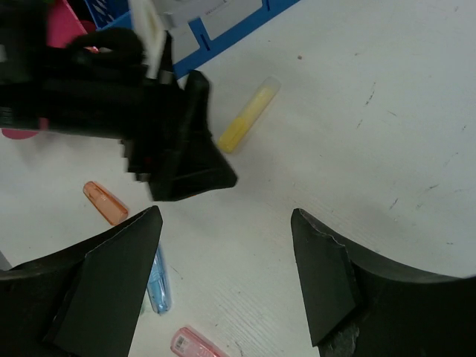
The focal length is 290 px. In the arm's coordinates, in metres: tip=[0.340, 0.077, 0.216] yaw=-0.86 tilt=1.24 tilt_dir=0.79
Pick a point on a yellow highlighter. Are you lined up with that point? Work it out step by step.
Yellow highlighter: at (250, 113)
Where the gripper would land if lowered straight down: (272, 255)
Error right in the picture ≈ -0.021 m
Error up in the picture ≈ 0.179 m
Picture right, in the arm's axes = (cos(yaw), sin(yaw)) = (cos(-0.86), sin(-0.86)) = (0.652, -0.758)
Picture up, in the arm's axes = (-sin(yaw), cos(yaw)) = (0.758, 0.652)
Move = error right × picture right + error up × picture up = -0.021 × (0.652, -0.758) + 0.179 × (0.758, 0.652) = (0.122, 0.133) m
New position = tip + move = (0.340, 0.077) + (0.122, 0.133) = (0.462, 0.210) m
Distance to move = √(0.122² + 0.133²) = 0.180 m
Lined up (within 0.02 m)? 0.180 ≥ 0.02, so no
